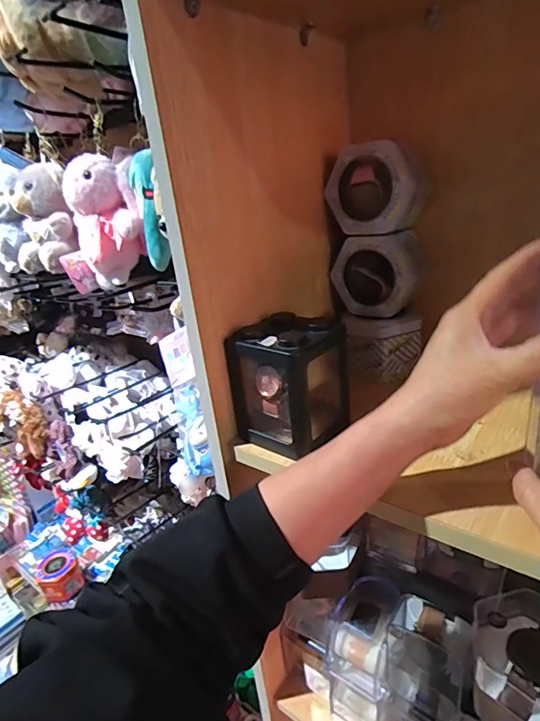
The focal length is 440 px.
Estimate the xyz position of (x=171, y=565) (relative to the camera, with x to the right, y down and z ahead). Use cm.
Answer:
(-6.0, 12.6, 27.3)

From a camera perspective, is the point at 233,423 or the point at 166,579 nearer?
the point at 166,579

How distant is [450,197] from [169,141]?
308mm

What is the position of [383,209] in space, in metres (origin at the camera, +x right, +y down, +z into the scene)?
(0.112, -0.149, 0.439)

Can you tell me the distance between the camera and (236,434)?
41.6 centimetres

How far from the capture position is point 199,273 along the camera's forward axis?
35.8 cm

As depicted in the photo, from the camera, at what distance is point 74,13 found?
0.46m

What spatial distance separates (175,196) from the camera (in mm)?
329

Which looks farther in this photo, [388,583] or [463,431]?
[388,583]

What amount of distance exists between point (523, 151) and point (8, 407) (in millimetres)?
898

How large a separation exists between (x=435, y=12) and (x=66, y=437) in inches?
31.17

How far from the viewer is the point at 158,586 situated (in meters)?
0.27

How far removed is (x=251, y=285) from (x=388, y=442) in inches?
7.88

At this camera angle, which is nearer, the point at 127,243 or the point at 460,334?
the point at 460,334

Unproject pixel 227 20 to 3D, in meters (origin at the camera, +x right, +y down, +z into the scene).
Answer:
(-0.032, -0.261, 0.342)

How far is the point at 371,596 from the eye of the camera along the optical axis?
0.50 metres

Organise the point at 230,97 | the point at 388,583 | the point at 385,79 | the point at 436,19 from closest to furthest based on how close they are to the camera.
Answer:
the point at 230,97 → the point at 436,19 → the point at 385,79 → the point at 388,583

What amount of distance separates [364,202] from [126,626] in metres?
0.41

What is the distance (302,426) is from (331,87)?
1.146 ft

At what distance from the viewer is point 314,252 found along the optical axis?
474 millimetres

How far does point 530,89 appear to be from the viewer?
1.297ft

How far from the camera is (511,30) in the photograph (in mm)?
384

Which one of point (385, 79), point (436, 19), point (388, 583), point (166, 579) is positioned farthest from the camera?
point (388, 583)
